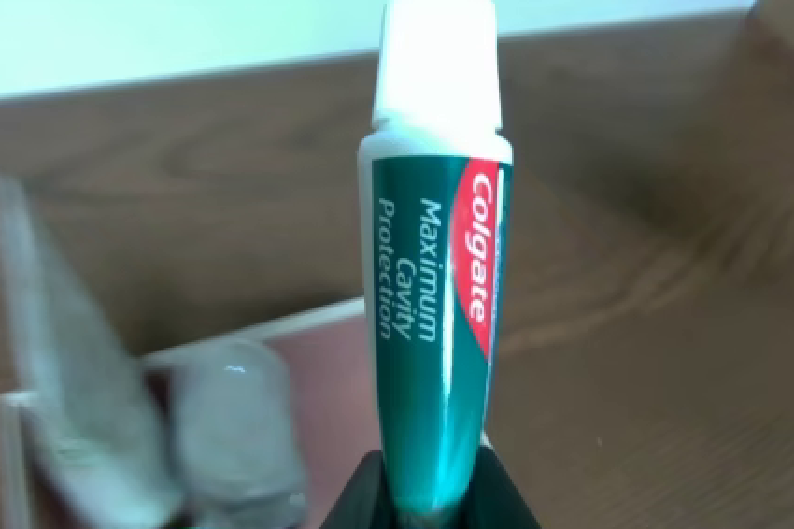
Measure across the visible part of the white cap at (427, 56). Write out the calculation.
Actual span ≈ 1.6 cm
Opposite edges: (379, 55), (495, 59)
Apparent span = sqrt((495 - 379)^2 + (59 - 55)^2) = 116 px
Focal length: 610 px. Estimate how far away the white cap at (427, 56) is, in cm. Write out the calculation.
Depth = focal length * actual span / apparent span = 610 * 1.6 / 116 = 8.4 cm
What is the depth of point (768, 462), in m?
0.41
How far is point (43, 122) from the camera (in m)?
0.46
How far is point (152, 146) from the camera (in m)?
0.47
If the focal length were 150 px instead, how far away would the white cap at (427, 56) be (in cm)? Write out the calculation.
Depth = focal length * actual span / apparent span = 150 * 1.6 / 116 = 2.1 cm
